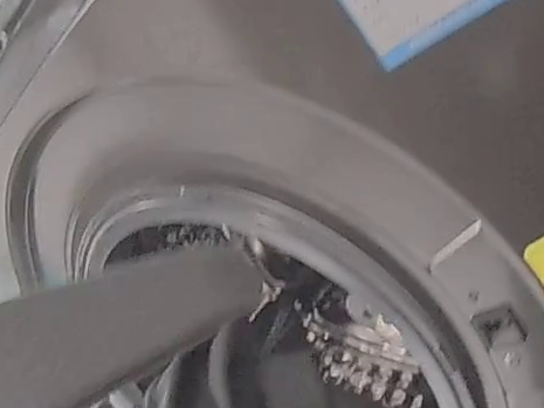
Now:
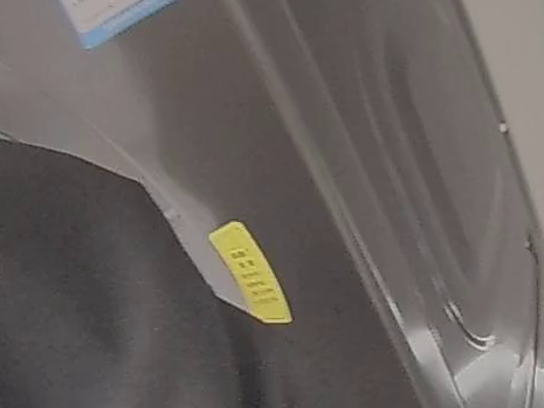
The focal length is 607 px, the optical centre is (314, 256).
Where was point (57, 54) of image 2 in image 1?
[353, 79]
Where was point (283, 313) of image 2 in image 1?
out of view
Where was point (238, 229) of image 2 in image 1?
out of view
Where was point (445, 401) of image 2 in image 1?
out of view
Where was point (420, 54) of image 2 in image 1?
out of view
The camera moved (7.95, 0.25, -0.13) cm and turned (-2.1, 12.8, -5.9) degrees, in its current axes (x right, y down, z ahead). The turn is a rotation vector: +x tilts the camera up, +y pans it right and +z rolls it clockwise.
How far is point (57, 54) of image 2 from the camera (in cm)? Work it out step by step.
Match in image 1: (353, 79)
Lens distortion: too large to triangulate
Depth ≈ 24.6 cm
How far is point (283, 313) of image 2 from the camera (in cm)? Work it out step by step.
Match in image 1: out of view, so can't triangulate
Depth ≈ 28.5 cm
